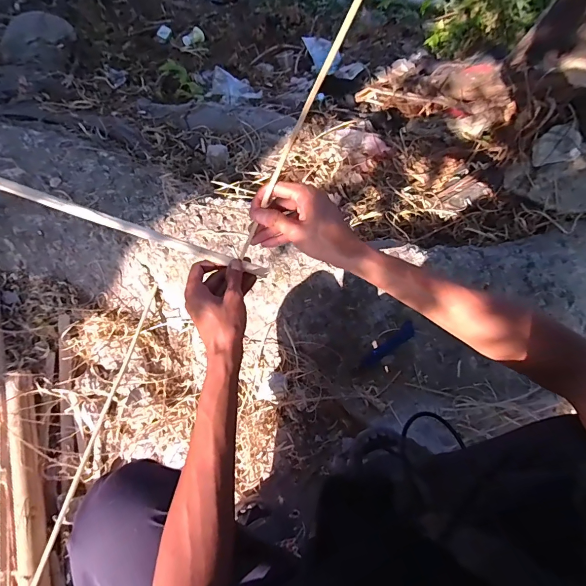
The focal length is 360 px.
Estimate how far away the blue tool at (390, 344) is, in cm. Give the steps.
Opposite edges: (360, 368), (413, 324)
Actual span across the view ≈ 15.4 cm
Span in the image = √((413 − 360)² + (368 − 324)²) = 69 px
Distance = focal length × actual span ÷ span in the image = 360 × 15.4 ÷ 69 = 80.3 cm
